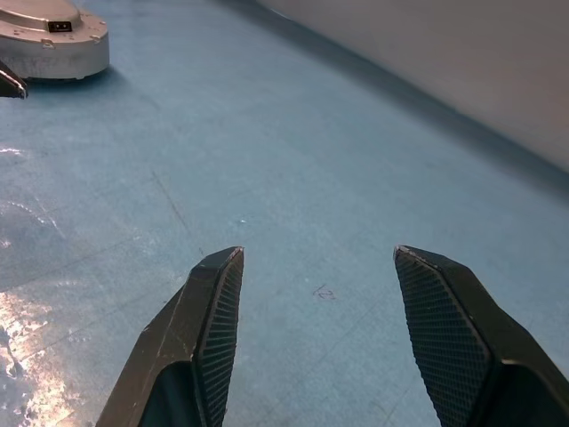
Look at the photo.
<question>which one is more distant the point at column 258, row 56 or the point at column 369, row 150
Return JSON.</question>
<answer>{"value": "point at column 258, row 56"}</answer>
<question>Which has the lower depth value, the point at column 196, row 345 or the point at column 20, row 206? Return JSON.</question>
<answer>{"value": "point at column 196, row 345"}</answer>
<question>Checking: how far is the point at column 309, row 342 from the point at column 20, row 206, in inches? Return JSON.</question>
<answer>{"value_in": 7.9}</answer>
